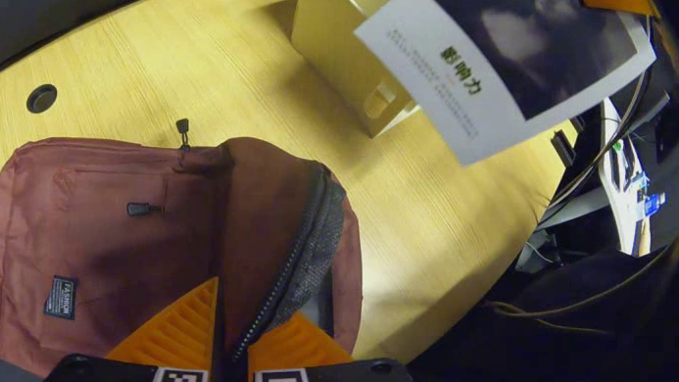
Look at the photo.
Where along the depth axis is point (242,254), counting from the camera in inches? 5.4 inches
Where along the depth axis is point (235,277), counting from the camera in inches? 5.1 inches
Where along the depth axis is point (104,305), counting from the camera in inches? 8.4 inches
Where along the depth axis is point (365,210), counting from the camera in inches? 16.2 inches
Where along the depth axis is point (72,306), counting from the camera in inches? 7.6 inches
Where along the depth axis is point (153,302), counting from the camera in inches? 9.4 inches
